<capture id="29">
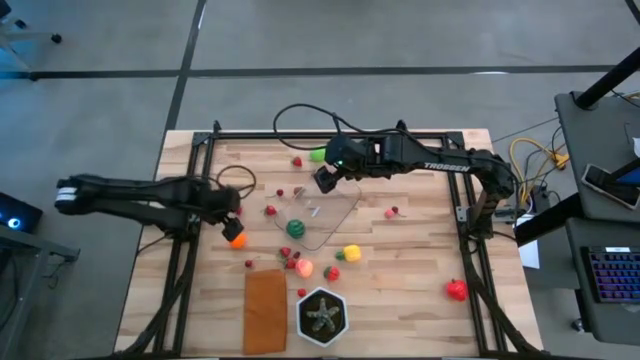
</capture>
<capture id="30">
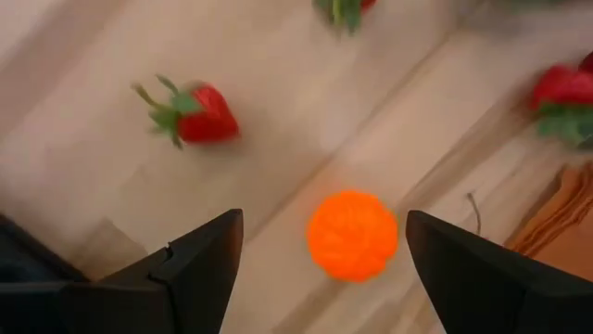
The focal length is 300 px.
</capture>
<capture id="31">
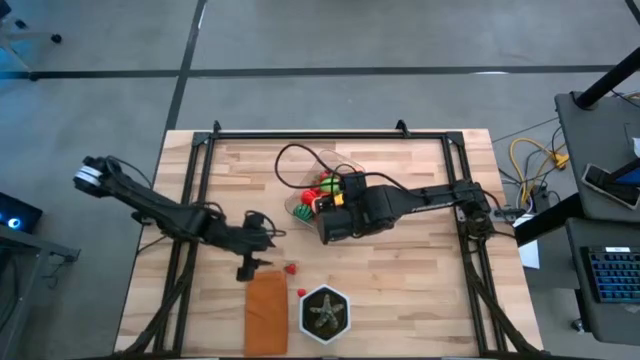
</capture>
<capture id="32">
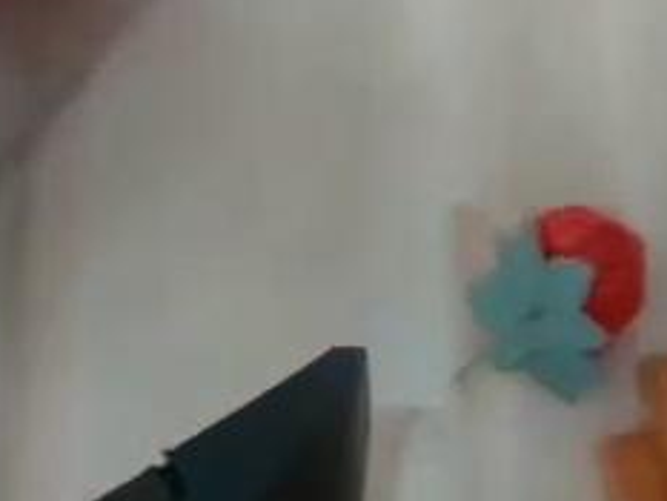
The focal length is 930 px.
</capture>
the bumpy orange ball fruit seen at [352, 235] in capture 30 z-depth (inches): 6
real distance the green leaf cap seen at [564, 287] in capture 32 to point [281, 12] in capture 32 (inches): 4
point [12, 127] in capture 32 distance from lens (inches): 10
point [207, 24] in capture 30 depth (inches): 7
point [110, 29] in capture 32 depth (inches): 10
